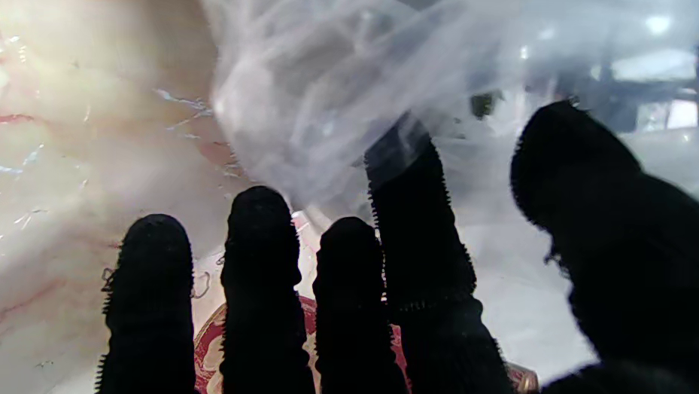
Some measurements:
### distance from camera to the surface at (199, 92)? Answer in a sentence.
The surface at (199, 92) has a depth from the camera of 23.4 centimeters.

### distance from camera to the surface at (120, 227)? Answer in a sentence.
The surface at (120, 227) has a depth from the camera of 19.6 centimeters.

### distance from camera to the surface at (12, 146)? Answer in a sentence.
The surface at (12, 146) has a depth from the camera of 15.7 centimeters.

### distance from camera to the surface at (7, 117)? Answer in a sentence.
The surface at (7, 117) has a depth from the camera of 15.6 centimeters.

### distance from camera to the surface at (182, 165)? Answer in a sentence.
The surface at (182, 165) has a depth from the camera of 22.5 centimeters.

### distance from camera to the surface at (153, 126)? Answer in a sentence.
The surface at (153, 126) has a depth from the camera of 20.9 centimeters.

